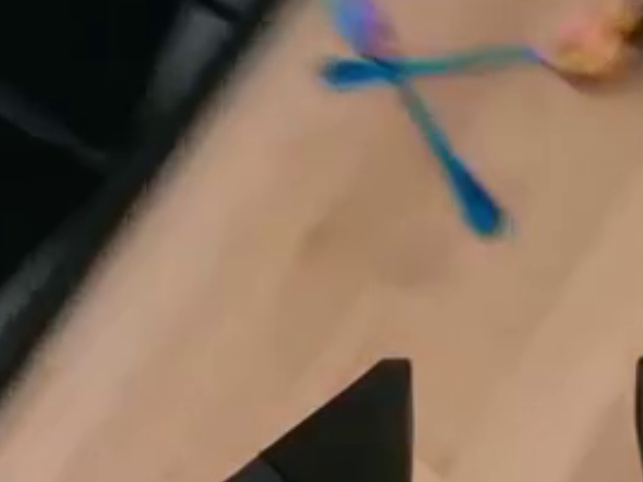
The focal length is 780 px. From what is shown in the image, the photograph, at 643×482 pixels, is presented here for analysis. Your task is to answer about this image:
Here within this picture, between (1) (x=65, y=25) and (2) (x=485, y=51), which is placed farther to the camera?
(1) (x=65, y=25)

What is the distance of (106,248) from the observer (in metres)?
0.498

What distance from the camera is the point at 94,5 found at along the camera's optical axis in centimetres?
150.5

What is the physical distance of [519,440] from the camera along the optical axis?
342 millimetres

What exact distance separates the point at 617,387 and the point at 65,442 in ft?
1.016

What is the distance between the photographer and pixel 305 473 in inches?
2.85

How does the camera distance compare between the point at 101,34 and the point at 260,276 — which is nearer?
the point at 260,276

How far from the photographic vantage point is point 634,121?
37.1cm

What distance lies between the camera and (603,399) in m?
0.331

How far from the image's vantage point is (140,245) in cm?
49.4

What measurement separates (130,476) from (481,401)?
199mm

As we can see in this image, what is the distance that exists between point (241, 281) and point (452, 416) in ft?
0.490

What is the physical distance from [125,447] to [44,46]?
1.163m

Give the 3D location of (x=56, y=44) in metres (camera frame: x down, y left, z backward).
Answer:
(-0.343, 0.453, -1.473)

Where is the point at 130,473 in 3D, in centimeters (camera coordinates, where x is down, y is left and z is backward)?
(12.6, 10.0, -43.7)

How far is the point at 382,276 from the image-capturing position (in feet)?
1.338

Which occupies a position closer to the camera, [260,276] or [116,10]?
[260,276]
